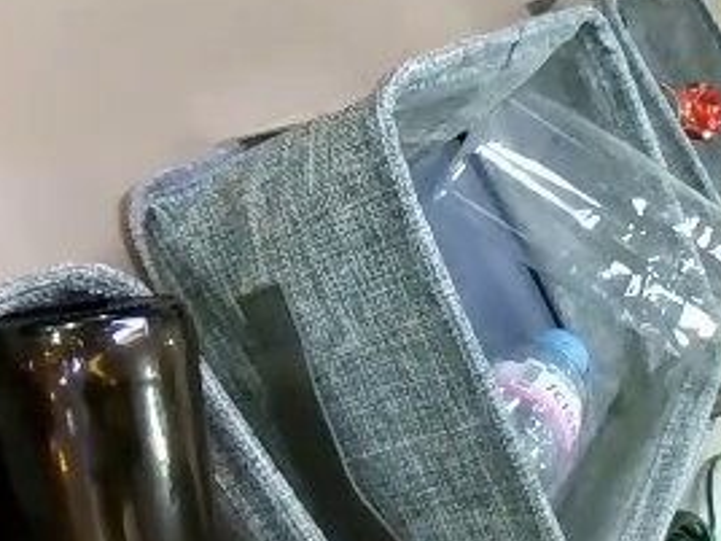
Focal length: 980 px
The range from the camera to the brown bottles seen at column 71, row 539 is 221 millimetres.
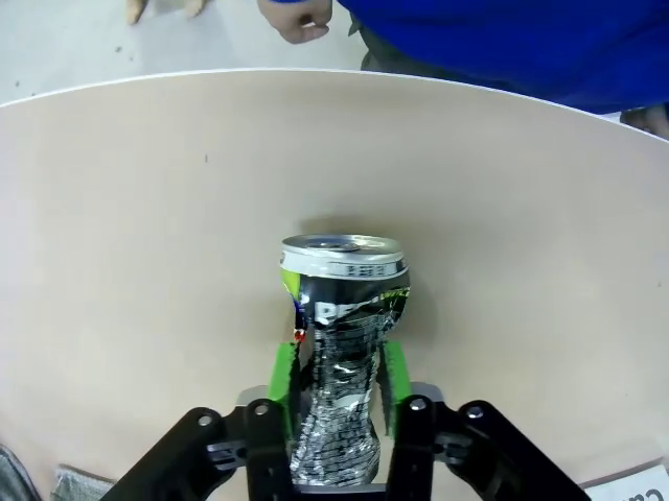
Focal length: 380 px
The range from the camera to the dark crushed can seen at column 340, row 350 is 139 millimetres.
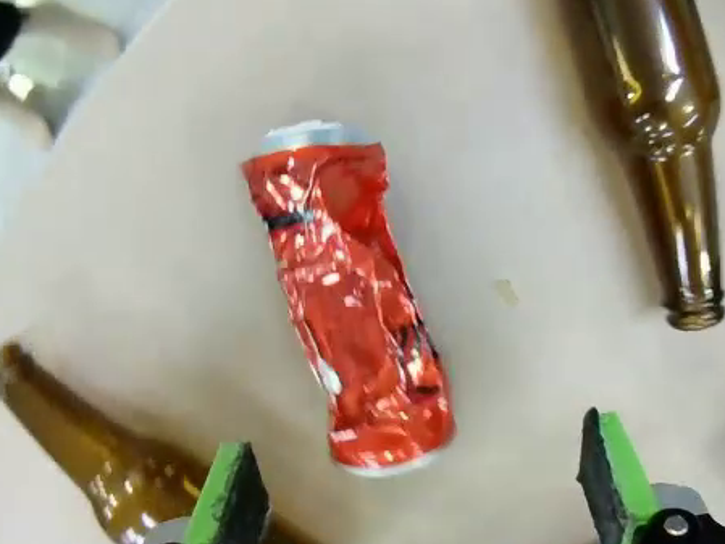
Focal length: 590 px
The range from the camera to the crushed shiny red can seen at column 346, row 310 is 204 millimetres.
